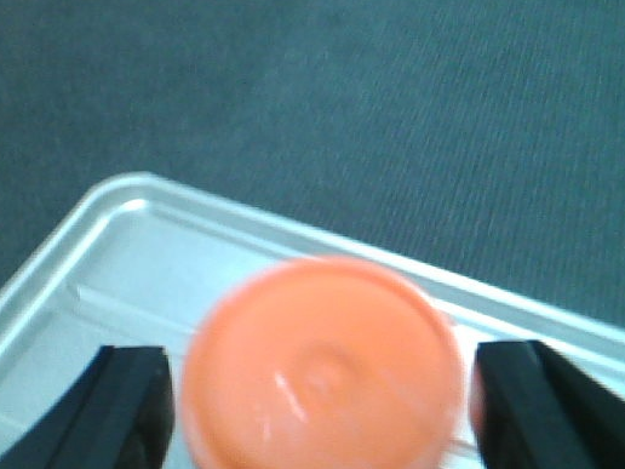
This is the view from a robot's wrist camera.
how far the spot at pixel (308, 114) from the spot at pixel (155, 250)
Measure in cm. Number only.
9
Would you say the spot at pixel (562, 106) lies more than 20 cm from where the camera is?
yep
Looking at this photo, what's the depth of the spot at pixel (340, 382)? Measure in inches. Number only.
4
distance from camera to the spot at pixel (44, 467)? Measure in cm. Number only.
8
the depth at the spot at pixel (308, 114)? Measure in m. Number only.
0.26
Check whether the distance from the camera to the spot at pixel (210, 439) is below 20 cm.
yep
